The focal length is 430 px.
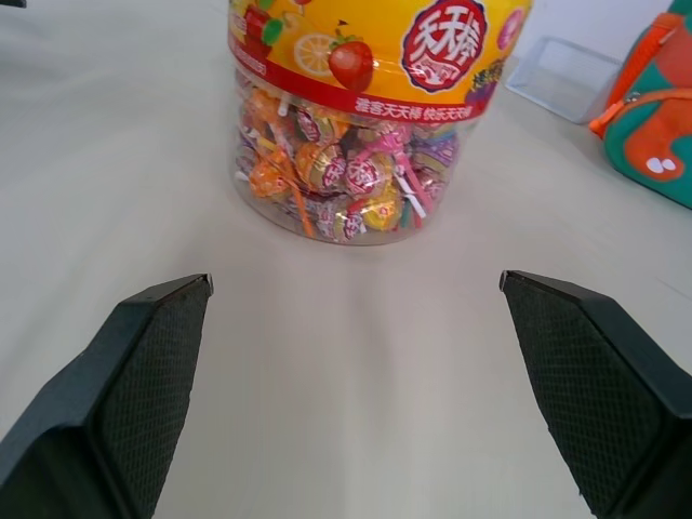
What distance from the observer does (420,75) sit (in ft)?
0.578

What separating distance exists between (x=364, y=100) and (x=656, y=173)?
31.8 cm

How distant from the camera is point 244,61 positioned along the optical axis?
0.652ft

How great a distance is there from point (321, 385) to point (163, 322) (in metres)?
0.117

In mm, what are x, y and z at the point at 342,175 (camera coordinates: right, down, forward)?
(1, -43, 219)

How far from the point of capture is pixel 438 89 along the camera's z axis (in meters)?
0.183

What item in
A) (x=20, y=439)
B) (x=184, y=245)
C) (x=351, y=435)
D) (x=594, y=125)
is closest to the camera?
(x=20, y=439)

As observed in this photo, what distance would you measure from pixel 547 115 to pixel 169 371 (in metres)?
0.537

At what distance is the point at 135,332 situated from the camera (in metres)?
0.067

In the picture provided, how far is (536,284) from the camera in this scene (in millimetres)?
89

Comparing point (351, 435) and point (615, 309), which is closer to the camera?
point (615, 309)

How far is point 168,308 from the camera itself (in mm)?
76

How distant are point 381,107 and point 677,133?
1.014ft

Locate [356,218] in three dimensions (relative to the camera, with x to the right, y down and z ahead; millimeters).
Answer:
(9, -22, 234)

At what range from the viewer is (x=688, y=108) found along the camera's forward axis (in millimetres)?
342

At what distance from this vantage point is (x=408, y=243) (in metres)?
0.266

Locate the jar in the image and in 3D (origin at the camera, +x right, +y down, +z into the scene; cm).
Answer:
(362, 129), at (1.1, -6.1, 19.8)

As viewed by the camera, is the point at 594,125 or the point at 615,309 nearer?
the point at 615,309
